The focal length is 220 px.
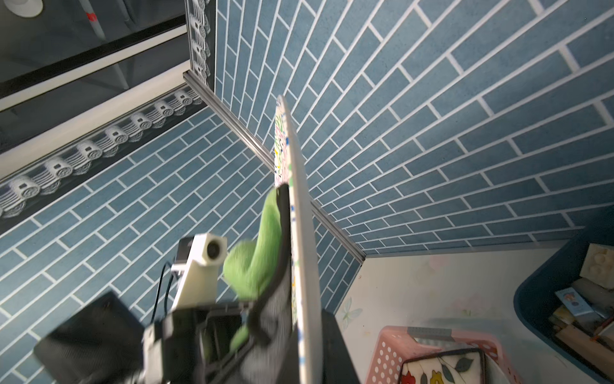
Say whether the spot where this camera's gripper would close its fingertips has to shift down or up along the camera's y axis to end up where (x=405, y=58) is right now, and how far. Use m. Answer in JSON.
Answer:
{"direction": "up", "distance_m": 0.271}

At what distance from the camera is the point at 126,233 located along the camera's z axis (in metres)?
0.596

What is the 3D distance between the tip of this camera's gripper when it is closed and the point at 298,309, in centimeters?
2.8

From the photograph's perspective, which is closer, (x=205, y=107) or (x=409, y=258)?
(x=409, y=258)

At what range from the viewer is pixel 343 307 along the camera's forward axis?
749mm

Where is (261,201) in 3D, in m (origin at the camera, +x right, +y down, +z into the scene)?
(-0.180, 0.008, 0.800)

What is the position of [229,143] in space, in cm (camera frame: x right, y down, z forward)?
(-29.8, -19.1, 79.2)

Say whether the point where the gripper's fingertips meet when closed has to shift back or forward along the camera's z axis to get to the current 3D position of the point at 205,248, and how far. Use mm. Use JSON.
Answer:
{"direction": "forward", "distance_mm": 122}

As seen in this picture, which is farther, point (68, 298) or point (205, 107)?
point (205, 107)

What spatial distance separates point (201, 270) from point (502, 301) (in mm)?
514

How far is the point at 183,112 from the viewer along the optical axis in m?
0.736

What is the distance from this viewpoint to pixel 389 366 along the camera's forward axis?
430 millimetres

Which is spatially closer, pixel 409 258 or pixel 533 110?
pixel 533 110

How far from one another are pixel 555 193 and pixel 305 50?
521 mm

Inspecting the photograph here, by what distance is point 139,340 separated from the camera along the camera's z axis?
0.681 ft

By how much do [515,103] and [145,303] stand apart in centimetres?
89.0

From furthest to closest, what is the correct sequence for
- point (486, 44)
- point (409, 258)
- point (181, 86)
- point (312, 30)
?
point (181, 86) → point (409, 258) → point (312, 30) → point (486, 44)

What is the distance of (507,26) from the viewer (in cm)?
27.4

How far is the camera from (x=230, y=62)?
62.2cm

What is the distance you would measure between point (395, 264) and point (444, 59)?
1.786 ft

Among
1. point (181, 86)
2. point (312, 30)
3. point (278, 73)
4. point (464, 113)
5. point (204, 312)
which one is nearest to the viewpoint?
point (204, 312)

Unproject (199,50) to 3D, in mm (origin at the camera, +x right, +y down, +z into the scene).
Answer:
(-335, -419, 651)

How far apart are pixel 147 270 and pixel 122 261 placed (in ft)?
0.200

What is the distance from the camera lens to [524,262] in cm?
41.9

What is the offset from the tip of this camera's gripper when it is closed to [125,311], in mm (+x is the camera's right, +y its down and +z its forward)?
(-184, 53, 118)

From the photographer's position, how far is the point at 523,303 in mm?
322

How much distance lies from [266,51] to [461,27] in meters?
0.400
